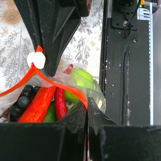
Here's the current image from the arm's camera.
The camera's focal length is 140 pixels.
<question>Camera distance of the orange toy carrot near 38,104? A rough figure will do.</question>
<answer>9 in.</answer>
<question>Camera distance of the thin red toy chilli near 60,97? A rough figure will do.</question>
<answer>10 in.</answer>
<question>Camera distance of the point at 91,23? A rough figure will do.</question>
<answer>15 in.</answer>
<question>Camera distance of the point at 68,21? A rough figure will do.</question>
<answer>7 in.</answer>
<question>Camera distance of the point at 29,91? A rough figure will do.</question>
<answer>10 in.</answer>
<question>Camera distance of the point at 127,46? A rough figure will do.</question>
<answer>15 in.</answer>
